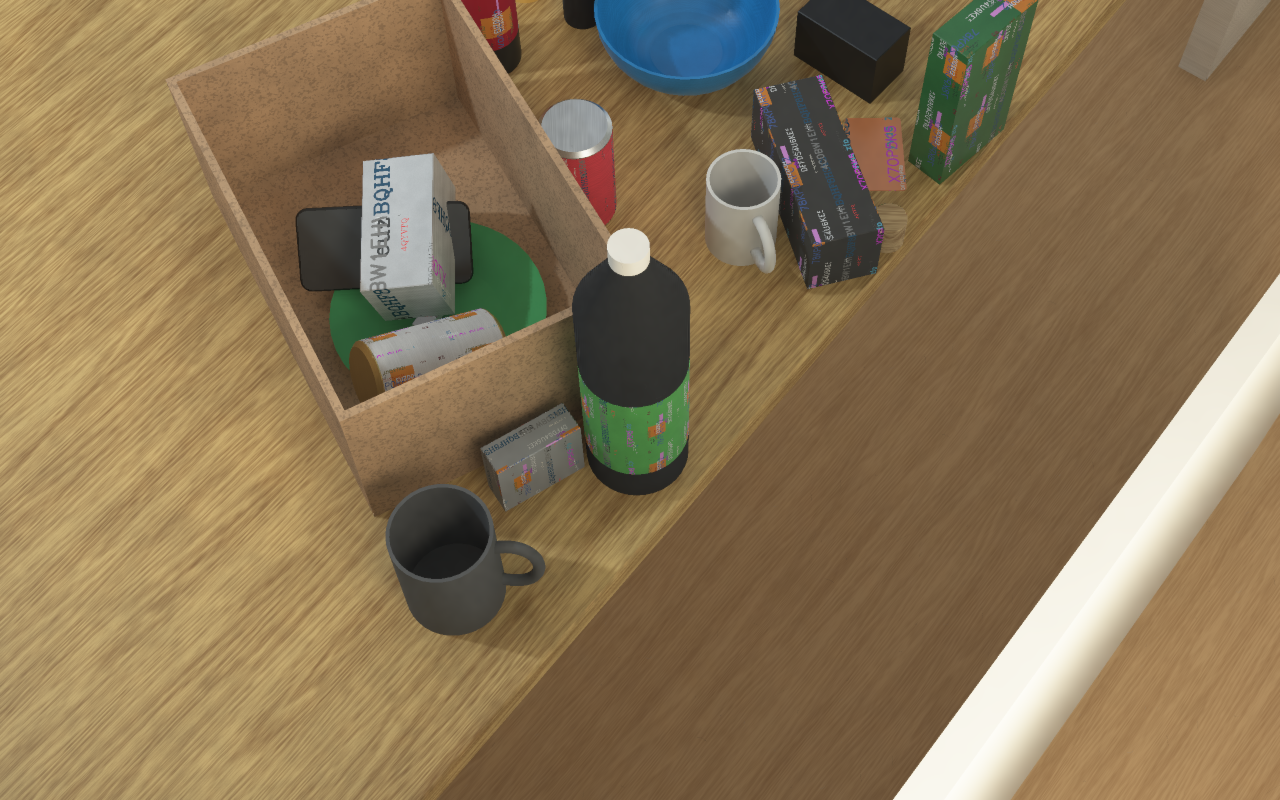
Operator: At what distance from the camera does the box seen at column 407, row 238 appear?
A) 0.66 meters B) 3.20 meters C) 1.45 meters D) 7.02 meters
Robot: C
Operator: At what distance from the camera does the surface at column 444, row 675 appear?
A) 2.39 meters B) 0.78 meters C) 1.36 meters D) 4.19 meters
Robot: C
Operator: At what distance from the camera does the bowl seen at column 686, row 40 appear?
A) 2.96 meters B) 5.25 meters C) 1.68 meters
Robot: C
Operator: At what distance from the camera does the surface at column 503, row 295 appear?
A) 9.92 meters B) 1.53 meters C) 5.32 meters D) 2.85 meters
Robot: B
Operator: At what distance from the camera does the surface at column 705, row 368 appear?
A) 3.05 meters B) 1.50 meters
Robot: B
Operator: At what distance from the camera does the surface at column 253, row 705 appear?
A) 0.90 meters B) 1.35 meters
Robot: B
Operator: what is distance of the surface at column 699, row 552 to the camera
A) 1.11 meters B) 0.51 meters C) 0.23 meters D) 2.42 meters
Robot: D
